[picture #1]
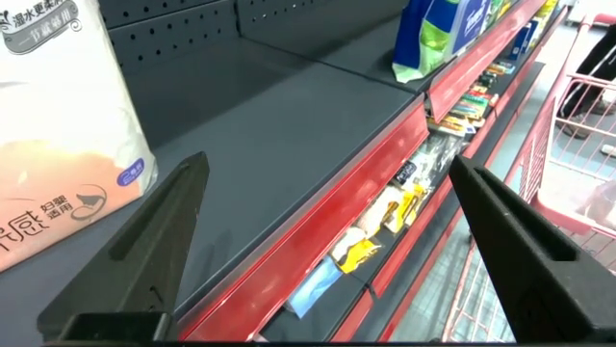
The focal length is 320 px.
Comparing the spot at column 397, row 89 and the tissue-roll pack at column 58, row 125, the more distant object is the spot at column 397, row 89.
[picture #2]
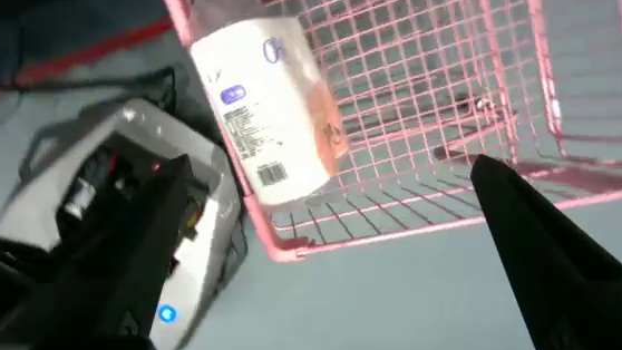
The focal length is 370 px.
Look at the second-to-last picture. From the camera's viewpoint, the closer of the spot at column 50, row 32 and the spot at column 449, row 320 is the spot at column 50, row 32.
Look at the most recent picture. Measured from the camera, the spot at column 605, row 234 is 44.7 in away.
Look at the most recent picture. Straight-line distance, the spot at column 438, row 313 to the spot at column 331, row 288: 14.0 in.
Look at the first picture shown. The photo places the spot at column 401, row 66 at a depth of 14.9 in.
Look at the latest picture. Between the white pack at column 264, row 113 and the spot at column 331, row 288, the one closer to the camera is the white pack at column 264, row 113.
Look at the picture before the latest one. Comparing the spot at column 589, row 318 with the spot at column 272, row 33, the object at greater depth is the spot at column 272, row 33.
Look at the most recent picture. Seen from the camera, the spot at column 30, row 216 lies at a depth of 35.1 in.
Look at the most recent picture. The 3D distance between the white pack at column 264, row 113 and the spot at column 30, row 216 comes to 35.0 in.
